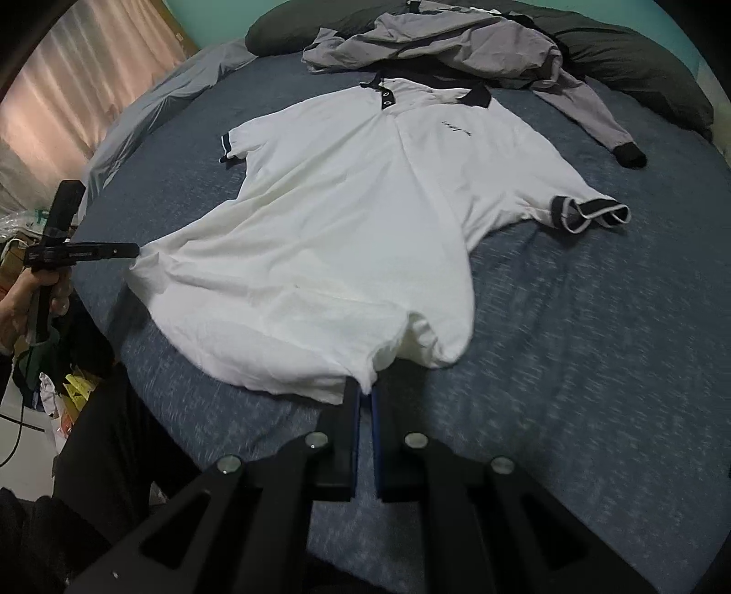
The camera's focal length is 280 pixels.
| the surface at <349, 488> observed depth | 6 cm |
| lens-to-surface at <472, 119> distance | 33 cm |
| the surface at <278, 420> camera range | 22 cm |
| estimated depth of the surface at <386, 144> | 33 cm |
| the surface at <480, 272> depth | 25 cm |
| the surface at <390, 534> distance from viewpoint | 16 cm |
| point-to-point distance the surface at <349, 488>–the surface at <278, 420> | 17 cm |
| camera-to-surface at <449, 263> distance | 24 cm |
